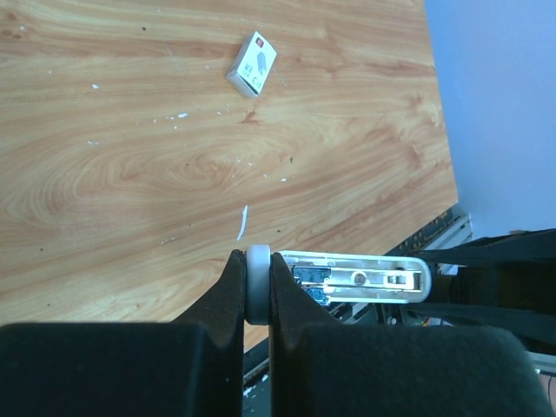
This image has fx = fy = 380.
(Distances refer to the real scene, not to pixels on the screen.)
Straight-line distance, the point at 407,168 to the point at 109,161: 18.4 in.
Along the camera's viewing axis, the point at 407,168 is 23.5 in out.
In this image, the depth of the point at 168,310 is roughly 11.0 in.
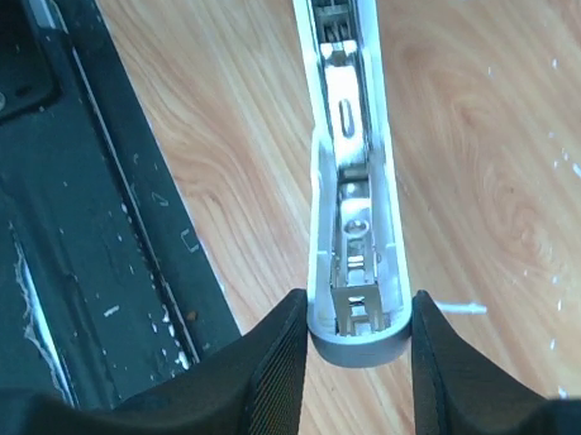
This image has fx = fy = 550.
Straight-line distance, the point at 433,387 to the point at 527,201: 9.2 in.
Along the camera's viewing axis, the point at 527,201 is 11.5 in out.
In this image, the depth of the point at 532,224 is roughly 11.3 in.
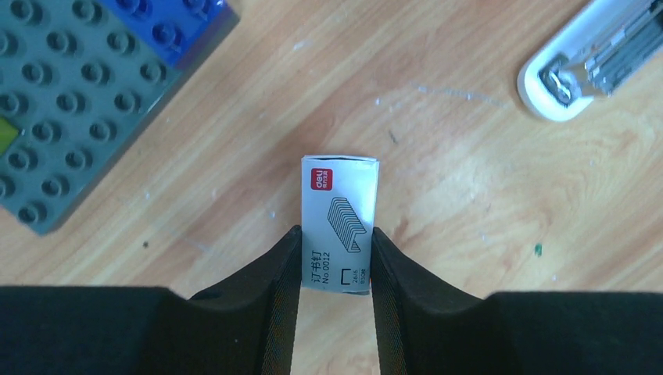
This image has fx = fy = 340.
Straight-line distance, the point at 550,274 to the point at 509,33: 4.4 in.
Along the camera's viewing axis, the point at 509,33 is 5.5 in out.
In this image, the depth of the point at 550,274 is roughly 6.3 in.
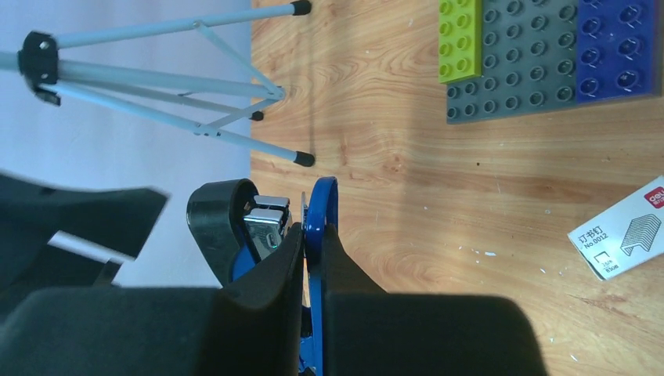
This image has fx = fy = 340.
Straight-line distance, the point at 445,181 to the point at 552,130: 3.6 in.
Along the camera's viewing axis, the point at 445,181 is 11.4 in out.
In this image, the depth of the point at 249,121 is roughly 27.6 in.
